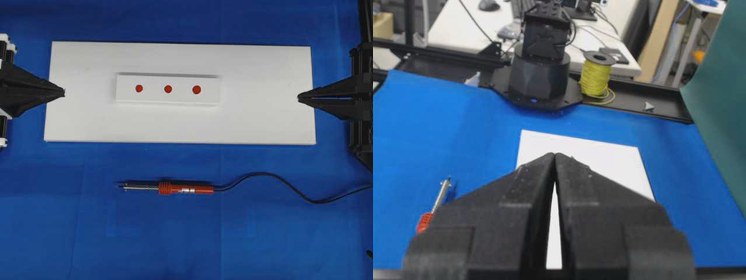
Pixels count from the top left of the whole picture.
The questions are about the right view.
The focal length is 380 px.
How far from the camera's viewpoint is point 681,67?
7.921 ft

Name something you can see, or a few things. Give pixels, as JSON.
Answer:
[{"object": "yellow wire spool", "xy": [596, 73]}]

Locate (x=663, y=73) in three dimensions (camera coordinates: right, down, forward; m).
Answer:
(0.659, -0.446, 2.360)

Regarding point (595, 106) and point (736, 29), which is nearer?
point (736, 29)

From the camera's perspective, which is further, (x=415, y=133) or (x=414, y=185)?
(x=415, y=133)

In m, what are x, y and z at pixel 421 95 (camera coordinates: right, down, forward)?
(-0.232, -0.085, 0.648)

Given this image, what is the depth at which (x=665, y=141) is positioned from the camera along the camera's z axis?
656 mm

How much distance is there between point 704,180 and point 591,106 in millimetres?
250

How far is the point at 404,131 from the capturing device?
21.60 inches

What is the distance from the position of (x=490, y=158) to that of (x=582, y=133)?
173mm

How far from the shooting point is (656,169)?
579 mm

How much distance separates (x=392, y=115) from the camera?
579mm

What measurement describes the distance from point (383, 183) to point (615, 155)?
0.33 meters

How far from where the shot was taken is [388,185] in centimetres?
45.1

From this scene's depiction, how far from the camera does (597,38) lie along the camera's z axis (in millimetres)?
1213

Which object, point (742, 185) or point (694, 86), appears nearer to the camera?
point (742, 185)

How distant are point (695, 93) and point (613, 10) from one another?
4.996 ft

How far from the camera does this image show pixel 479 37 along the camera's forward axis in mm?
1017
